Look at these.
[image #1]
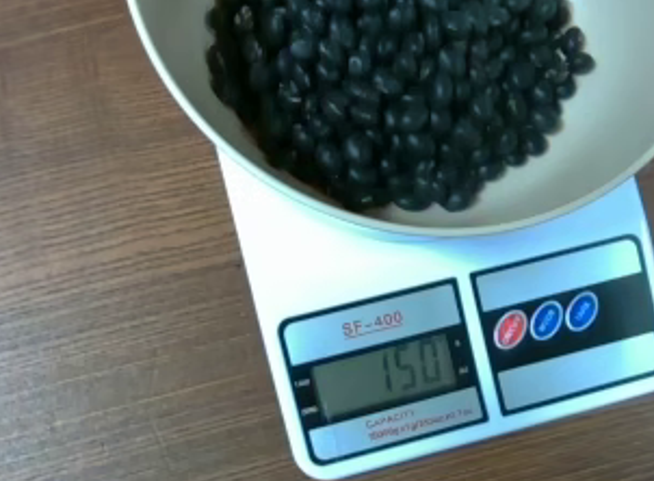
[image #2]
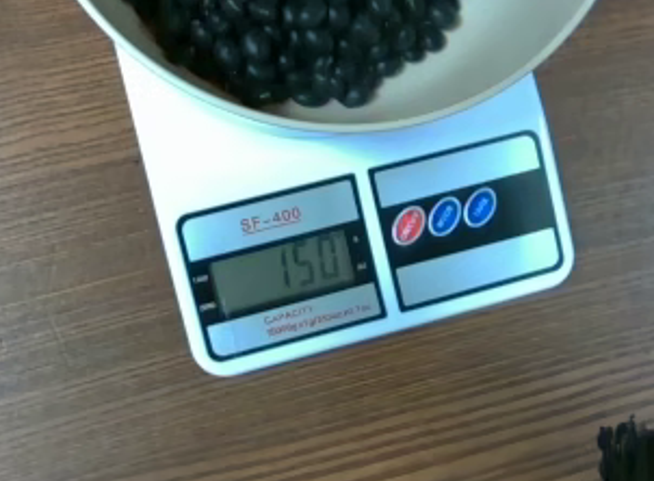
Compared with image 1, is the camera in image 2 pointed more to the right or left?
right
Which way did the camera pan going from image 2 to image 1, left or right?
left
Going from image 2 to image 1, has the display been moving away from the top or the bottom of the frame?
the top
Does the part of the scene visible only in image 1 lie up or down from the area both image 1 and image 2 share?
up
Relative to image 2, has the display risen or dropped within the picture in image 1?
dropped
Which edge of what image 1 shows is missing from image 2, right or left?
left
